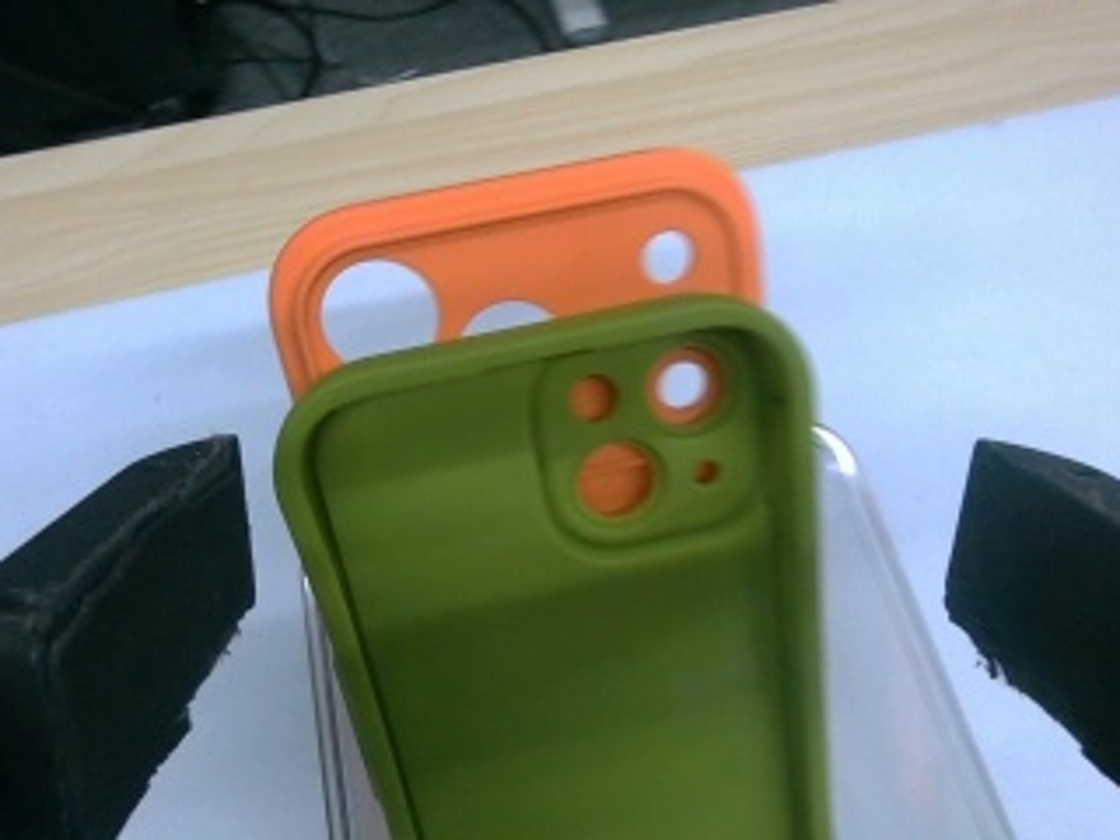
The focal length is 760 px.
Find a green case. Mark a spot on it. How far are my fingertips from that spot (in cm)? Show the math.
Where the fingertips would meet: pixel (596, 470), depth ≈ 11.4 cm
Green case: pixel (544, 481), depth ≈ 11.5 cm
Ahead = object depth - fingertip depth = 11.5 - 11.4 = 0.1 cm
Right of the fingertips ≈ -0.8 cm
Down from the fingertips ≈ 0.2 cm
Total distance = sqrt(ahead^2 + right^2 + down^2) = sqrt(0.1^2 + (-0.8)^2 + 0.2^2) = 0.8 cm
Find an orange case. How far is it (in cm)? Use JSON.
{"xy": [533, 236], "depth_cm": 11.5}
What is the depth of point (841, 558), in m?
0.205
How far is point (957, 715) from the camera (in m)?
0.188
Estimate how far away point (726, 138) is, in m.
0.298
